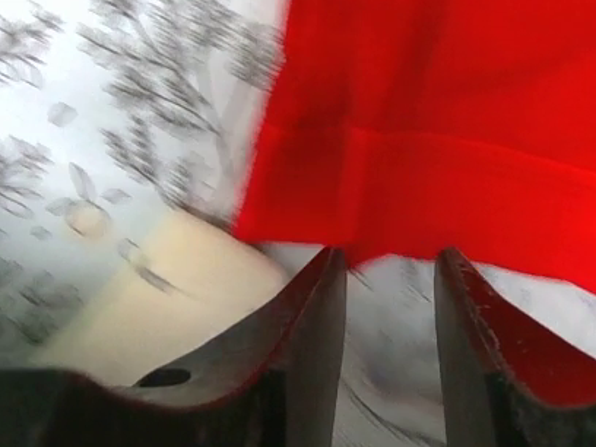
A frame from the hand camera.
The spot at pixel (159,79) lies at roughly 15.5 centimeters from the camera.
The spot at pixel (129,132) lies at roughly 16.1 centimeters from the camera.
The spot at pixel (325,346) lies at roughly 10.8 centimeters from the camera.
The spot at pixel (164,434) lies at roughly 4.6 centimeters from the camera.
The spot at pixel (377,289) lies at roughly 19.1 centimeters from the camera.
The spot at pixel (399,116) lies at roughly 16.4 centimeters from the camera.
